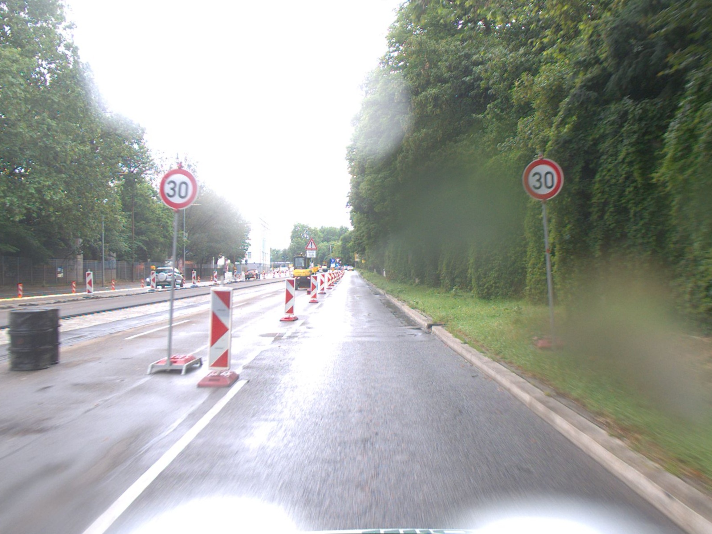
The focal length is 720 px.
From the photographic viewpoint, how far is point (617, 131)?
14219 mm

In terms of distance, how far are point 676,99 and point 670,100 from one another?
0.10 metres

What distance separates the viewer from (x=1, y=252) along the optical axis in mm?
54728

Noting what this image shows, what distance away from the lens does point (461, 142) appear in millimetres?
34598

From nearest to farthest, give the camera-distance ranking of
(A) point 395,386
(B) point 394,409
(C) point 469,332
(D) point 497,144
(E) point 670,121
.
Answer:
(B) point 394,409 < (A) point 395,386 < (E) point 670,121 < (C) point 469,332 < (D) point 497,144

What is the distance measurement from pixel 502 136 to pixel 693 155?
731 inches

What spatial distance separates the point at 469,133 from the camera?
35.7 metres

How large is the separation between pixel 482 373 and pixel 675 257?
17.1 feet

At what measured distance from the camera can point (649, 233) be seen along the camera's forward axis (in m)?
13.4

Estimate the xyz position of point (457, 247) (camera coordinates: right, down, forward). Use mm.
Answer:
(4732, -854, 33280)

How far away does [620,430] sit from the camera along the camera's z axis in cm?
600

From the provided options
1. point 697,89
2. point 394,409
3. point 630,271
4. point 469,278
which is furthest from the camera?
point 469,278

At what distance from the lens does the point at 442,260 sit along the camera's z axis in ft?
125

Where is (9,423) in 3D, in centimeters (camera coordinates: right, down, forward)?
(-348, 150, 737)

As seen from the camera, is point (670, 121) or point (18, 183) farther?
point (18, 183)

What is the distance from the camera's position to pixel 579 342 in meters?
10.9

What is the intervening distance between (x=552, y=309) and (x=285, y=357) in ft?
25.8

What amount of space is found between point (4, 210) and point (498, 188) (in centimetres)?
3391

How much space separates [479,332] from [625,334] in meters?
3.42

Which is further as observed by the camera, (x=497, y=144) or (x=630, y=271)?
(x=497, y=144)

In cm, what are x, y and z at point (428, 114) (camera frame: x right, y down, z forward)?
(366, -728, 3586)

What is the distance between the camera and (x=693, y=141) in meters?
11.0

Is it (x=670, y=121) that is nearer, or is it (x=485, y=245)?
(x=670, y=121)
